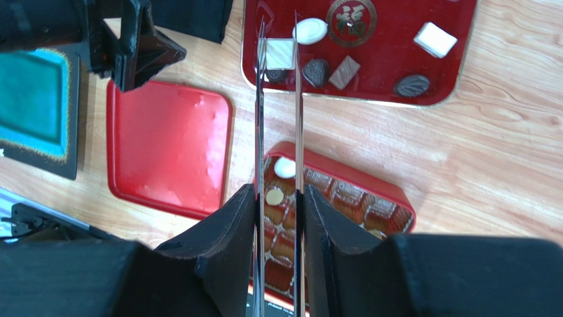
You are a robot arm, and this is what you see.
If this photo were mirrored side-to-side, on which side of centre would the dark red tray near (392, 58) be: right or left?
Answer:
Left
To tow the dark red tray near (392, 58) closer to the centre of the photo, which side of it should the rope be tied to, right or left?
Answer:
Left
